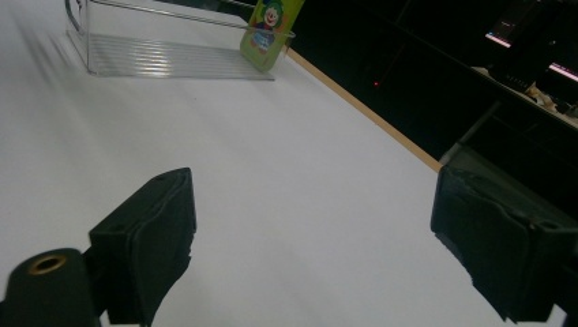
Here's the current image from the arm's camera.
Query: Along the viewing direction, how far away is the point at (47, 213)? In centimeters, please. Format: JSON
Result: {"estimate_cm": 17}
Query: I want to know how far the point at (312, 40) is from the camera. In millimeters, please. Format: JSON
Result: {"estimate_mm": 1602}
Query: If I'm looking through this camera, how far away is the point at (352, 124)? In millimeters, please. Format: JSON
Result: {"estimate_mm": 448}
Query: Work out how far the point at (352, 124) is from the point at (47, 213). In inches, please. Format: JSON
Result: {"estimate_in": 15}
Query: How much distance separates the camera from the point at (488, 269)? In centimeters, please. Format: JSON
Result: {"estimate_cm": 7}
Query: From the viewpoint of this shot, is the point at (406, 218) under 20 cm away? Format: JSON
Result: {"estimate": false}
